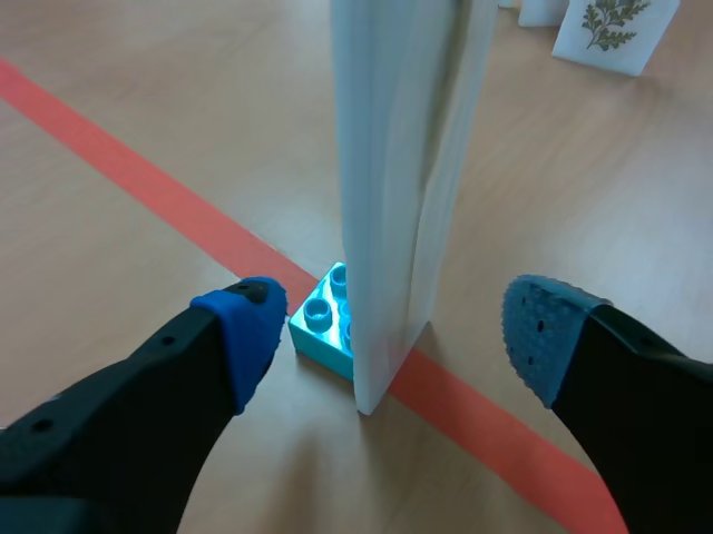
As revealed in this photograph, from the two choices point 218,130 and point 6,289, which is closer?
point 6,289

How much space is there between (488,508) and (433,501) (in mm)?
16

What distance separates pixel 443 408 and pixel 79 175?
202 millimetres

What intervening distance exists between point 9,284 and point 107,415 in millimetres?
149

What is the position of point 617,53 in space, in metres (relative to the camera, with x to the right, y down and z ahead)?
(0.157, -0.136, 0.265)

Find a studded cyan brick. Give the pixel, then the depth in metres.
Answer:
(321, 327), 0.144 metres

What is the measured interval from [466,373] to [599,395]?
0.066 meters

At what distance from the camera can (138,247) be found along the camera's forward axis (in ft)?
0.614

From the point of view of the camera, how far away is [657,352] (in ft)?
0.264

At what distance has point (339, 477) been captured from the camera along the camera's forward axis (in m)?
0.136

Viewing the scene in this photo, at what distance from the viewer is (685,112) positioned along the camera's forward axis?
24.4cm

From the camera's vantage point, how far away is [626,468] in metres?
0.087

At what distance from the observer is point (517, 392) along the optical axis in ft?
0.495

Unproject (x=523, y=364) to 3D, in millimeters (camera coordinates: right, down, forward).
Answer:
(43, 24, 116)

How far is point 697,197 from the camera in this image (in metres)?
0.206

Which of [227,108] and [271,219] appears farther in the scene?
[227,108]

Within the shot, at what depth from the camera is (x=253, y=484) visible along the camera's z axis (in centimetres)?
13.5

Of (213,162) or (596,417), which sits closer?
(596,417)
